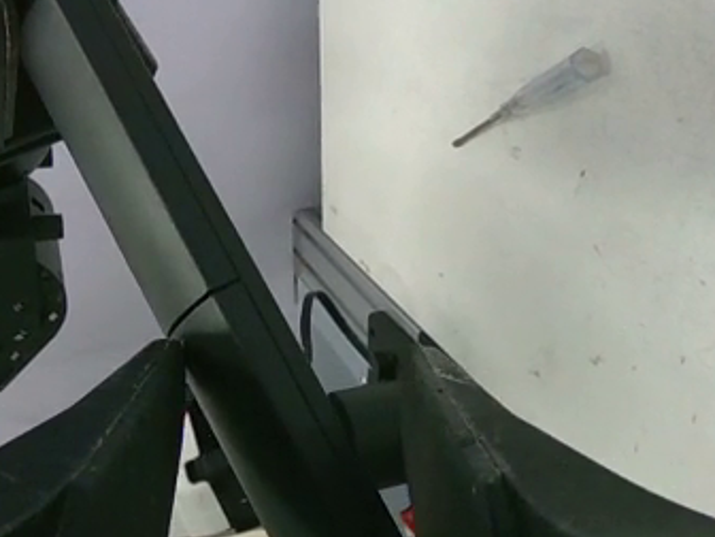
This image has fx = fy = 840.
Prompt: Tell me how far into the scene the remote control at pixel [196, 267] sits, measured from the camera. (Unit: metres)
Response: 0.129 m

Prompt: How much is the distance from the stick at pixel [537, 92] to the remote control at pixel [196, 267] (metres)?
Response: 0.264 m

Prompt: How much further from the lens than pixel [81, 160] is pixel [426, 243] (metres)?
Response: 0.362 m

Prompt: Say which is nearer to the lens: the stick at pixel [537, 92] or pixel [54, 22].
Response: pixel [54, 22]

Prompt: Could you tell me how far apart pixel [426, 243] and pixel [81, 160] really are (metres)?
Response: 0.374 m

